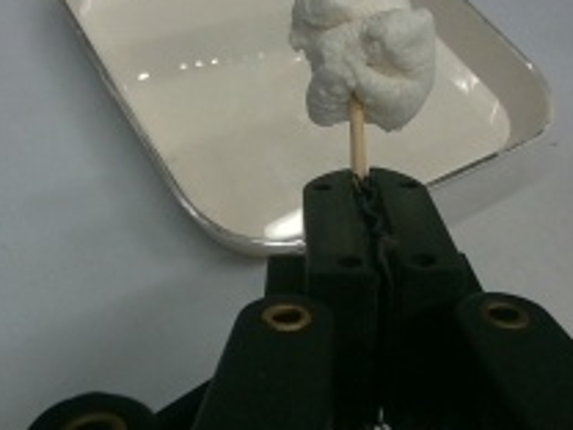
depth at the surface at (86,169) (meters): 0.19
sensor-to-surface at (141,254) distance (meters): 0.18
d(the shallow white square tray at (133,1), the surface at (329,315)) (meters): 0.20
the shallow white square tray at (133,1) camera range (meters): 0.23
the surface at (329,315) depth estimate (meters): 0.07
